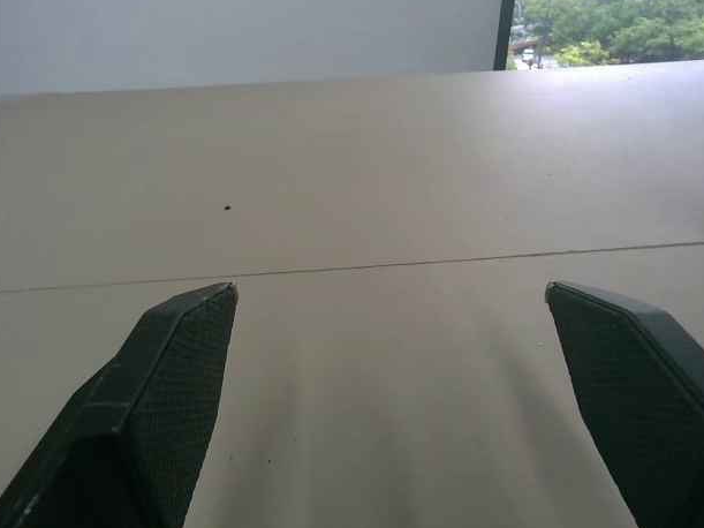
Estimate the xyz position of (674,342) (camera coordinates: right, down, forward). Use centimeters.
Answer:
(4.8, 1.2, 6.6)

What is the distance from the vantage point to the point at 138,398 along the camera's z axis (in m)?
0.059

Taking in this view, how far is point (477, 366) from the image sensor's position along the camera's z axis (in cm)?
15.8

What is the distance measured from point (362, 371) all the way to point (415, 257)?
7.3cm

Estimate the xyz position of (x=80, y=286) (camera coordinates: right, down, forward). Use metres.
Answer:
(-0.126, 0.010, 0.208)

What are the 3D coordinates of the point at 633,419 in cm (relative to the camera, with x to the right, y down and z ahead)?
(4.4, 2.4, 7.0)

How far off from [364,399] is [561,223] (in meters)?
0.149

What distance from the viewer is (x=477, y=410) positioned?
5.66 inches

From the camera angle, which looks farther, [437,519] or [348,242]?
[348,242]

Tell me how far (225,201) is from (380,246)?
10.2 cm

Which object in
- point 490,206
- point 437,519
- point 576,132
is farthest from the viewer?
point 576,132

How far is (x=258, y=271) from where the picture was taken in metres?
0.210

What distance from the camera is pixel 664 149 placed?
1.008 ft

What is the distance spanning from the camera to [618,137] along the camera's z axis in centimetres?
32.8

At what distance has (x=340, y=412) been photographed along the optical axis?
14.6 cm

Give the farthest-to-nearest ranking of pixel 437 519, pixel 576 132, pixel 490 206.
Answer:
pixel 576 132 → pixel 490 206 → pixel 437 519

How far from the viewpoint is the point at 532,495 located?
4.65 inches

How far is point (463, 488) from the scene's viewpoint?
12.3 centimetres

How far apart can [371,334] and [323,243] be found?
0.222 feet

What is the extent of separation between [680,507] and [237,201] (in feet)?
0.796

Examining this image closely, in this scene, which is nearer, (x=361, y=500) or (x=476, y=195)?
(x=361, y=500)

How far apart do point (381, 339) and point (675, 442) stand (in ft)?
0.376

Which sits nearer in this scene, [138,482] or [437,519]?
[138,482]
